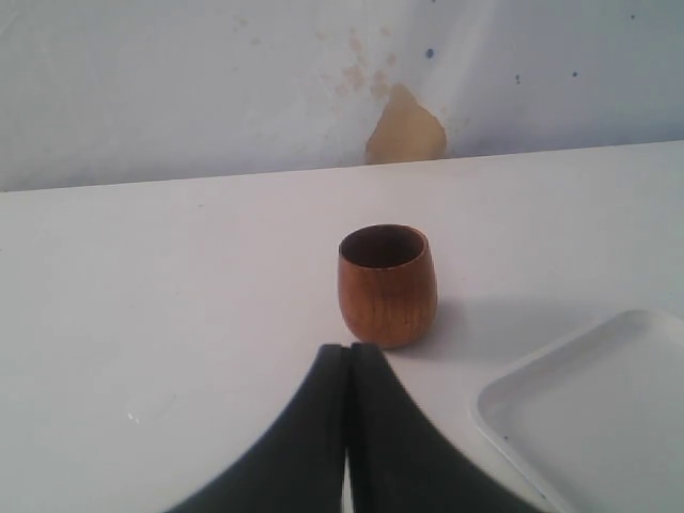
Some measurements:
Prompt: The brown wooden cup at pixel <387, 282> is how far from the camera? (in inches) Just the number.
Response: 14.1

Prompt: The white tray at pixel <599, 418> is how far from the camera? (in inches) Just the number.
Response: 12.6

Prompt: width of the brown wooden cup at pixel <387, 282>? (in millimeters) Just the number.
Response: 72

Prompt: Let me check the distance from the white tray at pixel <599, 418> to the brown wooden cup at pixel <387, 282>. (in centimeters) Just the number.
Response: 15.1

